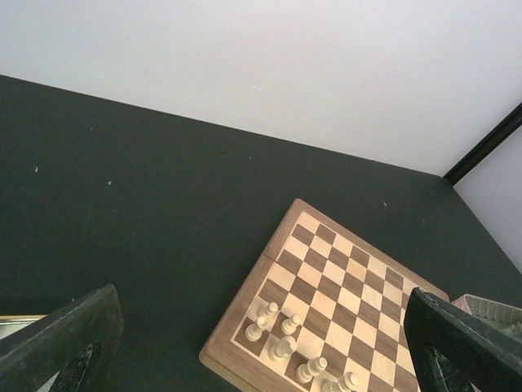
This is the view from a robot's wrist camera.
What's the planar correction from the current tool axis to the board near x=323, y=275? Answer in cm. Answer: 7.6 cm to the right; 20.2 cm down
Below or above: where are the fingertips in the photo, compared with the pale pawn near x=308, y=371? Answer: above
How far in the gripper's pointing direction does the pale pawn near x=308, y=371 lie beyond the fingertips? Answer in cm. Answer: 13.1 cm
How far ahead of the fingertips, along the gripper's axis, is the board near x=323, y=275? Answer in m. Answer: 0.266 m
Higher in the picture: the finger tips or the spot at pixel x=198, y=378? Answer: the finger tips
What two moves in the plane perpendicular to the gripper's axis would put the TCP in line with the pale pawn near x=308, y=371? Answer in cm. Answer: 4.2 cm to the right; 20.7 cm down
